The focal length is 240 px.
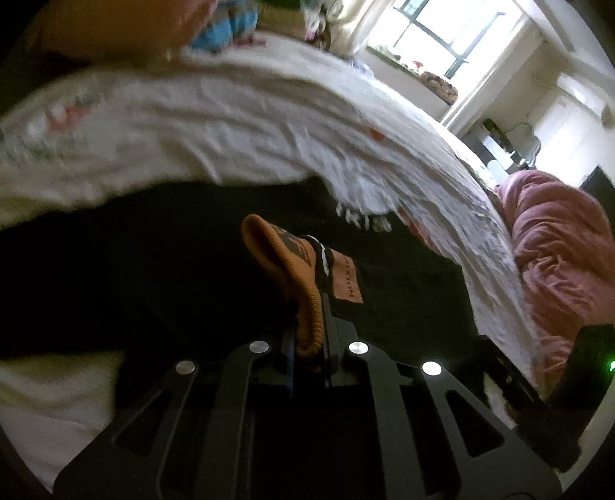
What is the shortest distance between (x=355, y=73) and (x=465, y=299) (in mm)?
1307

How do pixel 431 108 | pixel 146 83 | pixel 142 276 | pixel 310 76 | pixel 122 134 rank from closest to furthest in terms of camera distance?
pixel 142 276 < pixel 122 134 < pixel 146 83 < pixel 310 76 < pixel 431 108

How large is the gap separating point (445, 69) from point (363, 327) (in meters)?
3.757

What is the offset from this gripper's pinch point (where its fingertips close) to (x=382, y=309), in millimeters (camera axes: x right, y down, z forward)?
(74, 28, 88)

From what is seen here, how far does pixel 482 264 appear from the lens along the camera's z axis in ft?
1.301

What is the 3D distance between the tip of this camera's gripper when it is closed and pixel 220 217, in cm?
12.2

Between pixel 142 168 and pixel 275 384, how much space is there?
246 millimetres

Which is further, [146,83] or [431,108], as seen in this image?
[431,108]

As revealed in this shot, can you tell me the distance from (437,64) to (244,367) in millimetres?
3776

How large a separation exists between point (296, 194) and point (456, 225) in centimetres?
37.5

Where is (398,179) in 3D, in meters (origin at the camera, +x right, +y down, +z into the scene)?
(0.176, -0.129, 0.424)

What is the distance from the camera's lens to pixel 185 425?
0.044 meters

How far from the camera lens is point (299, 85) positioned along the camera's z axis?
43.3 centimetres

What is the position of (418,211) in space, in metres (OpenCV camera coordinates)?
(0.199, -0.060, 0.390)

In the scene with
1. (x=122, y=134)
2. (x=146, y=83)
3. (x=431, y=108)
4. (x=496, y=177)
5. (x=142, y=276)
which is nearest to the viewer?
(x=142, y=276)

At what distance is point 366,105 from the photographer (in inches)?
26.59

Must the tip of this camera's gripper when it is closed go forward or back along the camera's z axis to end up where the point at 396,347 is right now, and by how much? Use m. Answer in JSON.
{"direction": "forward", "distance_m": 0.065}

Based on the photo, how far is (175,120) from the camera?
0.834 feet

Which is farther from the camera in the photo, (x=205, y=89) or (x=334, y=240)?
(x=205, y=89)

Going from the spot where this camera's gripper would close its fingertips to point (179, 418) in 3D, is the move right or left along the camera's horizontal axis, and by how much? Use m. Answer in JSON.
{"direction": "left", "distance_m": 0.034}

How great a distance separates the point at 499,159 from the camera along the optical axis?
5.963ft

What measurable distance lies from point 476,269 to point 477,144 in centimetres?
289.9

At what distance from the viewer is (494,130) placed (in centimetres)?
202.4

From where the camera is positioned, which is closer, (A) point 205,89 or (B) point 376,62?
(A) point 205,89

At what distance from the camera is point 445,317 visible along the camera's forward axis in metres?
0.249

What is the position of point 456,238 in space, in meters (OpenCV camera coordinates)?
(0.292, -0.014, 0.398)

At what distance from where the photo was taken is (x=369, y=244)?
272 mm
